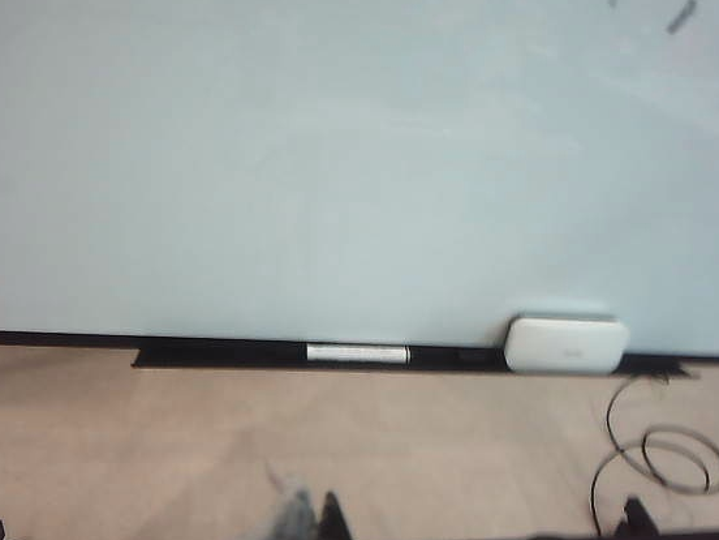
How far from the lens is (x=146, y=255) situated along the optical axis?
0.539 m

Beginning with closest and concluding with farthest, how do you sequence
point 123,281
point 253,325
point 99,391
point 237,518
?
point 123,281
point 253,325
point 237,518
point 99,391

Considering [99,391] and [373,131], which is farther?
[99,391]

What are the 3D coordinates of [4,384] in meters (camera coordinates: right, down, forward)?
(-0.868, 0.279, 1.468)

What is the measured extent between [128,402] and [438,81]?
124.9 centimetres

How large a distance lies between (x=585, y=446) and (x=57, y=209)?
1.371 meters

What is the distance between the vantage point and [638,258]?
602mm

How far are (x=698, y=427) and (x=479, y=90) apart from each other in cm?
148.7

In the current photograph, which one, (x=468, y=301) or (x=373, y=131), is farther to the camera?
(x=468, y=301)

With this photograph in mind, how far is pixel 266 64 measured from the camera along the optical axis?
0.470m

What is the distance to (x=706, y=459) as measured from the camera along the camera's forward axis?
58.59 inches

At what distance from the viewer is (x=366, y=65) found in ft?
1.570

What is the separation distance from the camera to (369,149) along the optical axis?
1.683 feet

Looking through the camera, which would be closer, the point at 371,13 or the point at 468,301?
the point at 371,13

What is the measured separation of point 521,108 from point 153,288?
14.60 inches

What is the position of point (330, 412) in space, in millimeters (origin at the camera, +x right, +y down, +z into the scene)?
(-74, 363, 1499)

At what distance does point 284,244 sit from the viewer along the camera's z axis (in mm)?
549

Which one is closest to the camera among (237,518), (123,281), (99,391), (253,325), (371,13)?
(371,13)

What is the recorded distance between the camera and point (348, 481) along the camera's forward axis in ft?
4.307

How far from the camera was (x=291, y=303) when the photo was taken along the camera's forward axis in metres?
0.582

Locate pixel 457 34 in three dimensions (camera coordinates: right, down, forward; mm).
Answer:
(79, -188, 475)

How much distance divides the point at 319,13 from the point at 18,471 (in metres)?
1.214

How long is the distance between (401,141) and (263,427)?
42.43 inches
